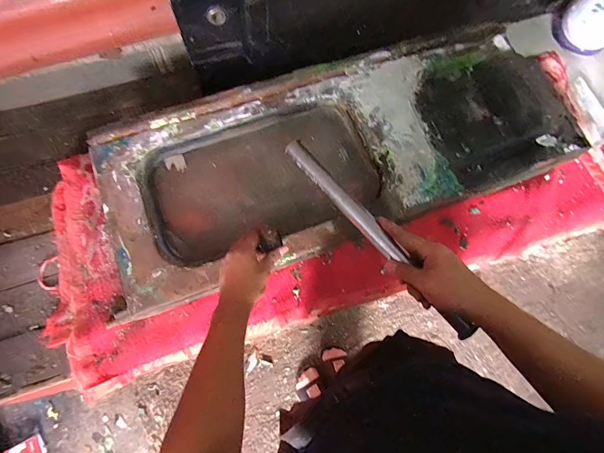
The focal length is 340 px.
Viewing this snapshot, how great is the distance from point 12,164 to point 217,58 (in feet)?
1.841

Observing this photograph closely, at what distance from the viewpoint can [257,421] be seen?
1.207 m

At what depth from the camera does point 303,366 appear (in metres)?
1.268

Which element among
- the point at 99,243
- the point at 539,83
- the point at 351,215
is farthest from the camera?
the point at 539,83

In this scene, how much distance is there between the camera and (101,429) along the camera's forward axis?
125.3 cm

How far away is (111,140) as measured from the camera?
0.691 meters

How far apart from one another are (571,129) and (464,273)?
60.6 cm

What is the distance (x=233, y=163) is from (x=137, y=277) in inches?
11.40

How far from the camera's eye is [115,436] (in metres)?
1.243

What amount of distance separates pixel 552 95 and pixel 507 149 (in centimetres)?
20.1

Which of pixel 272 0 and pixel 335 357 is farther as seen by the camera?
pixel 335 357

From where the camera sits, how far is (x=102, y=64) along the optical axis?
749mm

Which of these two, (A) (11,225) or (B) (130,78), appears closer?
(A) (11,225)

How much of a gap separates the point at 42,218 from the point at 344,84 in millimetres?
716

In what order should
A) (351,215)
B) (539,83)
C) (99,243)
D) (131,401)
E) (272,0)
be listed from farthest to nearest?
(131,401)
(539,83)
(99,243)
(272,0)
(351,215)

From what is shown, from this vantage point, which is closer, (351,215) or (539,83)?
(351,215)

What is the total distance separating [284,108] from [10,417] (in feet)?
4.816

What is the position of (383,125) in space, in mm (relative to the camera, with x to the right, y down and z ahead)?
(175, -218, 738)

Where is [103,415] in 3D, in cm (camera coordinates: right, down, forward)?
(-72.1, 68.8, 125.2)

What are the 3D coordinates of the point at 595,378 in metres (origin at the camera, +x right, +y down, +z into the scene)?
(0.292, 0.152, 0.341)

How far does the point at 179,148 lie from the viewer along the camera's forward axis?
70.4cm

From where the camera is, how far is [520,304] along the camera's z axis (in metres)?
1.365

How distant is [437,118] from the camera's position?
75.6cm
